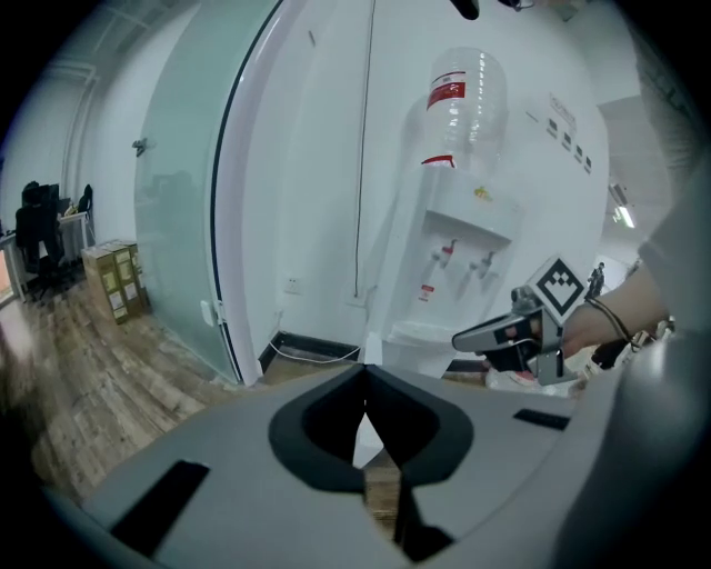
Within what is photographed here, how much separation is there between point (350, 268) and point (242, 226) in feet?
1.340

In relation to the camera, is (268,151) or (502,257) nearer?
(502,257)

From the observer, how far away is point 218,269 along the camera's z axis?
0.389m

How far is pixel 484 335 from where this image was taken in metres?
0.180

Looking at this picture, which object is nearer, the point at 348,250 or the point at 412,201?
the point at 412,201

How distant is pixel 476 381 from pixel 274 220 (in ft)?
4.507

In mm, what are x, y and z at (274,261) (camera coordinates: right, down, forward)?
(-349, -96, 654)

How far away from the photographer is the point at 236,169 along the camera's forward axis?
32.4cm

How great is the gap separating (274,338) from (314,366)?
243 mm

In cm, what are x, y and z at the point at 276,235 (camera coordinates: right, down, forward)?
(-32.9, -19.9, 61.5)

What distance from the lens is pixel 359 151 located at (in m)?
0.498

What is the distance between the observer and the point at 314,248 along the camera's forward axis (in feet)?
2.114

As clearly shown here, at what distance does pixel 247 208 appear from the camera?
1.364 ft

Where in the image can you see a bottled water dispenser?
(467, 250)

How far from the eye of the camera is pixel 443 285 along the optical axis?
414mm

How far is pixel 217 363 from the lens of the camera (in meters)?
0.552

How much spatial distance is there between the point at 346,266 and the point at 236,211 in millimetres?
424

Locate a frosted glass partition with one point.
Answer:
(178, 222)

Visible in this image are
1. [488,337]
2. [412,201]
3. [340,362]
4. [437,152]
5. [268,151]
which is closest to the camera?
[488,337]
